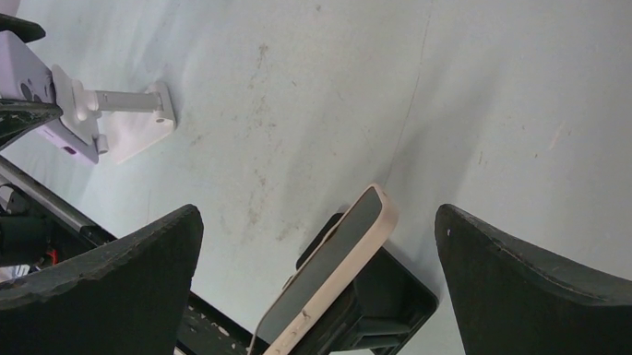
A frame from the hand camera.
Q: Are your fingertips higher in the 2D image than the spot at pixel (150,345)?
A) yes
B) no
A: A
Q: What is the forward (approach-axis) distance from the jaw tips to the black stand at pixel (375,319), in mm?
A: 8mm
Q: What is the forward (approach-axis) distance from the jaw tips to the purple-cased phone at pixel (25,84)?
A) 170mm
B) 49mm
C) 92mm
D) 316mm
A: A
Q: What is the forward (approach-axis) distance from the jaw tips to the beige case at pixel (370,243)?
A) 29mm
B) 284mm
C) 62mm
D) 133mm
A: A
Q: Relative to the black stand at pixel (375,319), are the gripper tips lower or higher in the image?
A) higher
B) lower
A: A
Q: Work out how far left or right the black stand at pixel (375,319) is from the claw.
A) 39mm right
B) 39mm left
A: A
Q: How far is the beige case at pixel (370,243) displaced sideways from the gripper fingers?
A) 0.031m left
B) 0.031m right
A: B
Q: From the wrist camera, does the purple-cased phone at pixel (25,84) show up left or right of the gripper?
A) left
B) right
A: A
